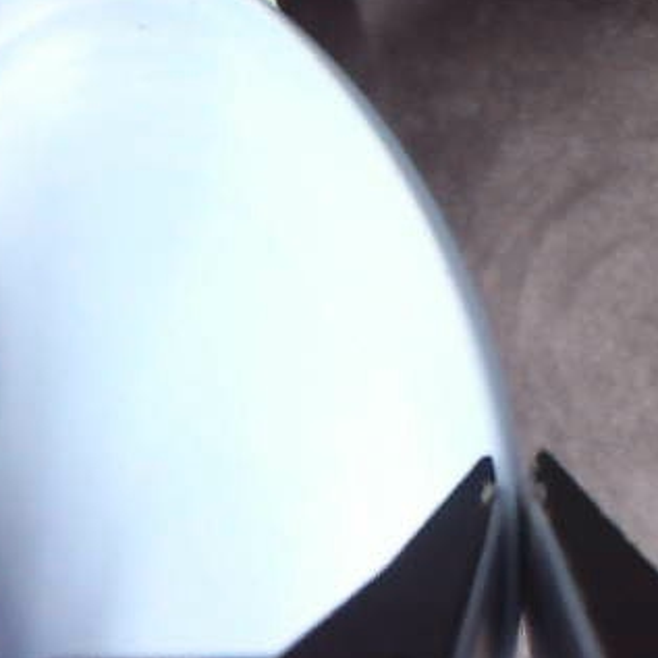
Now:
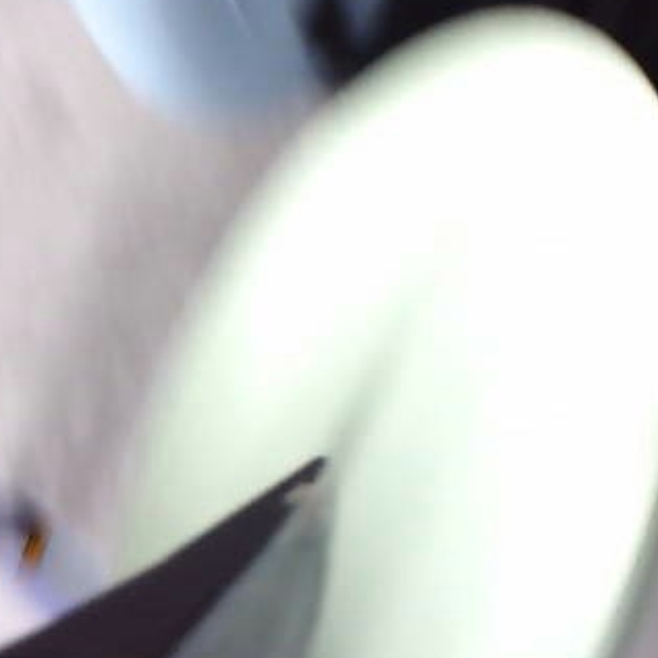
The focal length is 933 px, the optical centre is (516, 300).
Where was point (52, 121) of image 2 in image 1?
out of view
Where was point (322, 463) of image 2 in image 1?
on the gripper
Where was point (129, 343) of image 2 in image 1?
out of view
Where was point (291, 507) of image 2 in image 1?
on the gripper
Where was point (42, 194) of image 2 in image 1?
out of view
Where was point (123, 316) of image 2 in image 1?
out of view
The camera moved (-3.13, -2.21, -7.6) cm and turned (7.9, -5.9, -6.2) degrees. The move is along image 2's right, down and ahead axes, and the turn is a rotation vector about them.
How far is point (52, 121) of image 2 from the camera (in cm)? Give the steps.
Same point in image 1: out of view, so can't triangulate
Estimated depth: about 64.3 cm
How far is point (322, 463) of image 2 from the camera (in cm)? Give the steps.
Same point in image 1: it moves with the camera, so can't triangulate
Estimated depth: about 12.9 cm
